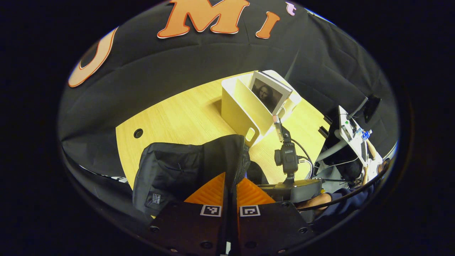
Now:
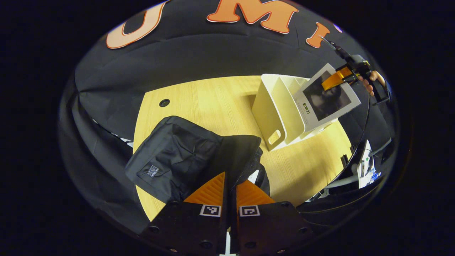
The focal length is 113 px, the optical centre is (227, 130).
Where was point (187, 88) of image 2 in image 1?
[154, 111]
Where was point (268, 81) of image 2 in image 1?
[228, 86]
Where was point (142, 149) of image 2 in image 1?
[138, 182]
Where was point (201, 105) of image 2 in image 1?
[173, 124]
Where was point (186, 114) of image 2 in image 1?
[162, 137]
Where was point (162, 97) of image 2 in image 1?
[134, 127]
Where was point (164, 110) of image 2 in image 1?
[141, 140]
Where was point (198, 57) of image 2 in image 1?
[156, 78]
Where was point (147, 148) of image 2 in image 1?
[142, 181]
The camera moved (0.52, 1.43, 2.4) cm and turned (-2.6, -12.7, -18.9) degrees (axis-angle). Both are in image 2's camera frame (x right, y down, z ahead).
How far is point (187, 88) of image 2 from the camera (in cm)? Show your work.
Match in image 1: (154, 111)
Lens distortion: too large to triangulate
Estimated depth ≈ 54.7 cm
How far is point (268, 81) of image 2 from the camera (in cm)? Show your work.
Match in image 1: (228, 86)
Lens distortion: too large to triangulate
Estimated depth ≈ 35.8 cm
